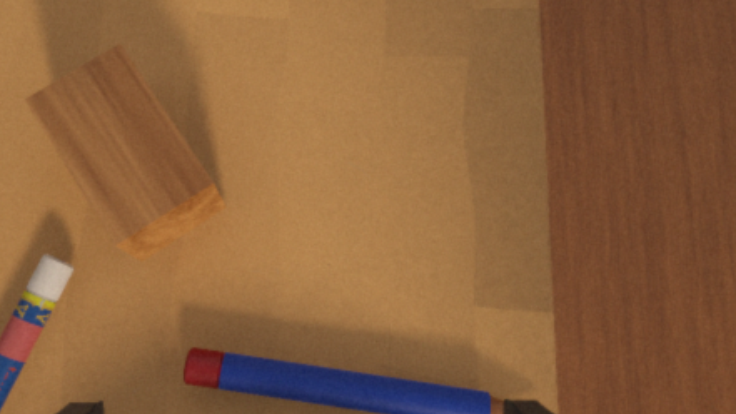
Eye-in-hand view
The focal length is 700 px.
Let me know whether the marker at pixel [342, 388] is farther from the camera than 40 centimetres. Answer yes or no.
no
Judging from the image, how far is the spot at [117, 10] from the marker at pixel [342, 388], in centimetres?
17.7
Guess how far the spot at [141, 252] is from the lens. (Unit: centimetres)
25.0
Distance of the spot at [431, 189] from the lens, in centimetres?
27.7
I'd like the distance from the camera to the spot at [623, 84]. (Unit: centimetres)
122.8
